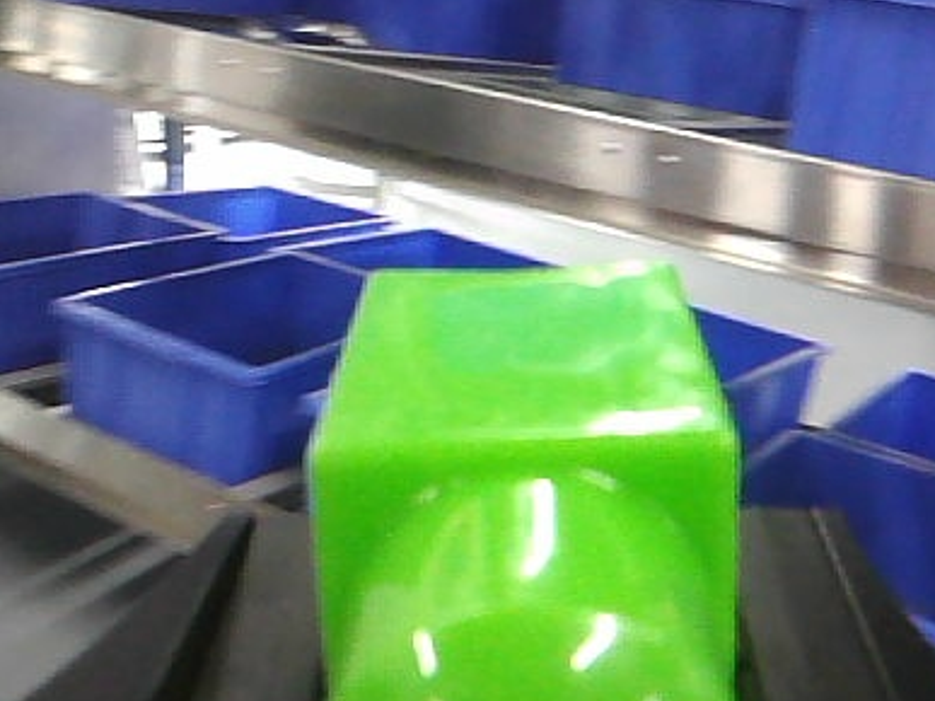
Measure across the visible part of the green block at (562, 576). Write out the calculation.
Real size ≈ 3.1 cm
Endpoints: (317, 582), (738, 573)
Size in pixels = sqrt((738 - 317)^2 + (582 - 573)^2) = 421 px
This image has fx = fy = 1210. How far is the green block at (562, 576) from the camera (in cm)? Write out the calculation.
Distance from the camera = focal length * real size / size in pixels = 1210 * 3.1 / 421 = 8.9 cm
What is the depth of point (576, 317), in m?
0.108
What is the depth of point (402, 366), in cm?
10.0
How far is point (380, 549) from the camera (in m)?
0.087
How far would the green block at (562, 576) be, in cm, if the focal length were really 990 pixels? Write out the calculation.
Distance from the camera = focal length * real size / size in pixels = 990 * 3.1 / 421 = 7.3 cm
